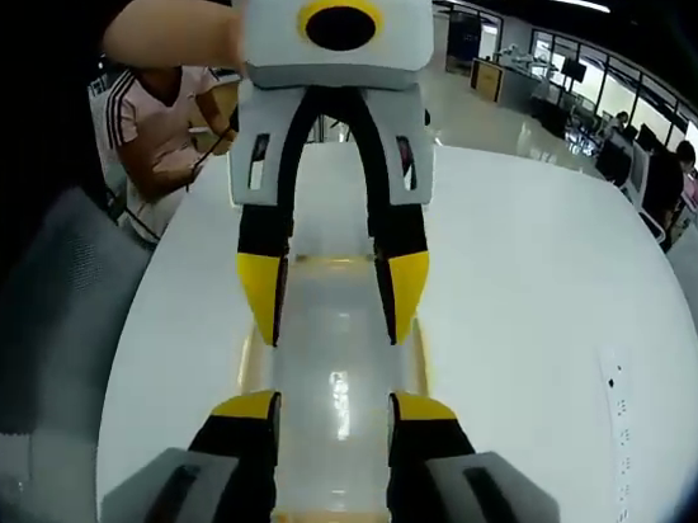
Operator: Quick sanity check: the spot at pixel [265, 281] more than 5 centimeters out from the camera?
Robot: yep
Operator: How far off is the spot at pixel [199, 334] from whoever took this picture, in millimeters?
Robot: 232 millimeters from the camera.
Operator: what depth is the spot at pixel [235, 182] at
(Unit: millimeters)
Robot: Roughly 109 millimeters from the viewpoint.
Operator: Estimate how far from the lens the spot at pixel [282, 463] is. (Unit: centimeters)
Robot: Maybe 16.2 centimeters.
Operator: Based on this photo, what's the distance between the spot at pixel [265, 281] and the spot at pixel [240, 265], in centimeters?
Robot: My estimate is 1.4 centimeters.
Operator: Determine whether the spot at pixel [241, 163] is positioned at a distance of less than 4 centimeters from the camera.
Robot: nope
